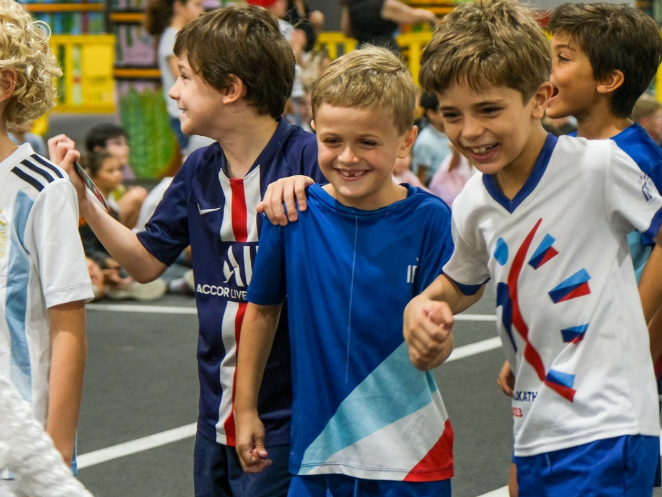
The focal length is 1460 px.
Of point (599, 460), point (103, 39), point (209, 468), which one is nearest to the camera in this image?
point (599, 460)

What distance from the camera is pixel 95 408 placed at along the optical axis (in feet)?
24.2

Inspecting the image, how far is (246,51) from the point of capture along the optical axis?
382 centimetres

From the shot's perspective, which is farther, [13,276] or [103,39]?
[103,39]

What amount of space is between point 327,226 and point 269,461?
610 mm

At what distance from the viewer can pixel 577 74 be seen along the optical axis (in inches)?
166

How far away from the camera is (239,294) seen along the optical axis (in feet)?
12.5

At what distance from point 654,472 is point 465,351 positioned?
539 cm

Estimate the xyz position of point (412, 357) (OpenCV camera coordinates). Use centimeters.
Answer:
(18, 24, 327)

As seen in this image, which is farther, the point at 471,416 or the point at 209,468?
the point at 471,416

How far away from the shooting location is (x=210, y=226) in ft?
12.7

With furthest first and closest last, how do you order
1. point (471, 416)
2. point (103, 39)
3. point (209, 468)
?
1. point (103, 39)
2. point (471, 416)
3. point (209, 468)

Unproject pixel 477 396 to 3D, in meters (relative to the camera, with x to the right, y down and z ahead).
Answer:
(0.76, 0.76, 7.60)

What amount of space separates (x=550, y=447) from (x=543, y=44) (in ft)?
3.03

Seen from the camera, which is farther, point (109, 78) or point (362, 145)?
point (109, 78)

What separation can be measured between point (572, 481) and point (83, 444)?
387 centimetres

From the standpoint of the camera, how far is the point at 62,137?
3.72m

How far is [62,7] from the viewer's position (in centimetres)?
2632

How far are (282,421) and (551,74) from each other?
1101 mm

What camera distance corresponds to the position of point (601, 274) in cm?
331

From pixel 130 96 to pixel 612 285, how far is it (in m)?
12.0

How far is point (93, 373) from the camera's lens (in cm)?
819

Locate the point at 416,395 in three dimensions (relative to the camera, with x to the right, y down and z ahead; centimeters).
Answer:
(20, 35, 351)
